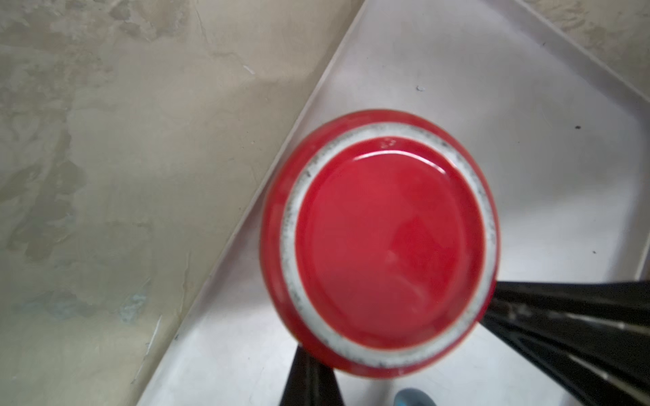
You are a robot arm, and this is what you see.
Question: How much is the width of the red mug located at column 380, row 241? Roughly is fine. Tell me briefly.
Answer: Around 75 mm, I'd say.

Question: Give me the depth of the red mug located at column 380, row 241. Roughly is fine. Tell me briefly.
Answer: Roughly 74 mm.

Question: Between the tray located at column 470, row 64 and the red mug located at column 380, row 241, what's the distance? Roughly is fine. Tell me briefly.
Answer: Around 179 mm.

